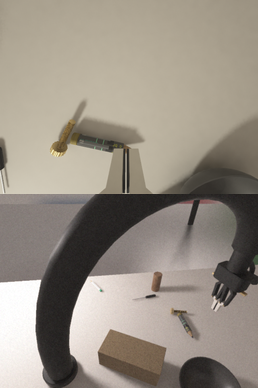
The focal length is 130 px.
**Can you tell how far the marker located at [96, 142] is from the camera?
(1) 20.8cm
(2) 39.4cm**
(1)

**Determine whether the screwdriver located at [1, 168] is positioned at a distance of less than 50cm from the camera.
(1) No
(2) Yes**
(2)

**Checking: how far is the bolt located at [60, 146] from my camera right now?
(1) 5.5cm
(2) 40.6cm
(3) 10.7cm
(4) 20.8cm**
(4)

